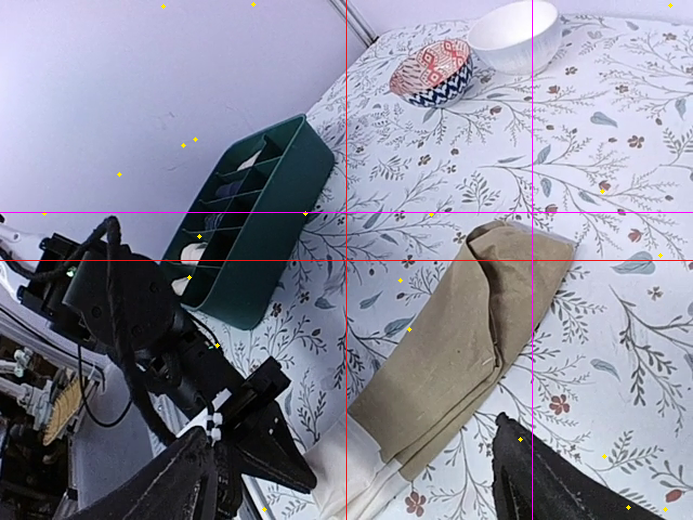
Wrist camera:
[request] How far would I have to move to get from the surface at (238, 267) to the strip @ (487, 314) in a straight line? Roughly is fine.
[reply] roughly 28 centimeters
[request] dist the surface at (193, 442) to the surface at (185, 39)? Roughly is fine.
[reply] roughly 75 centimeters
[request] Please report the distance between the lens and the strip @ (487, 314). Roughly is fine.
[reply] roughly 25 centimeters
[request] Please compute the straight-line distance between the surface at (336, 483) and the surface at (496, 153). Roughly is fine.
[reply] roughly 35 centimeters
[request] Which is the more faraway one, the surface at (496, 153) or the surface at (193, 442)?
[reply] the surface at (496, 153)
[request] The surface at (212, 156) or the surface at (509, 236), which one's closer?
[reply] the surface at (509, 236)
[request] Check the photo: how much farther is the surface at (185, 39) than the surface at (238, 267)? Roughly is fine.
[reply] roughly 18 centimeters
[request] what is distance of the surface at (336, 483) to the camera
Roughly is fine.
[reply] roughly 27 centimeters
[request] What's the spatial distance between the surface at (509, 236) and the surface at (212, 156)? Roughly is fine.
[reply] roughly 64 centimeters
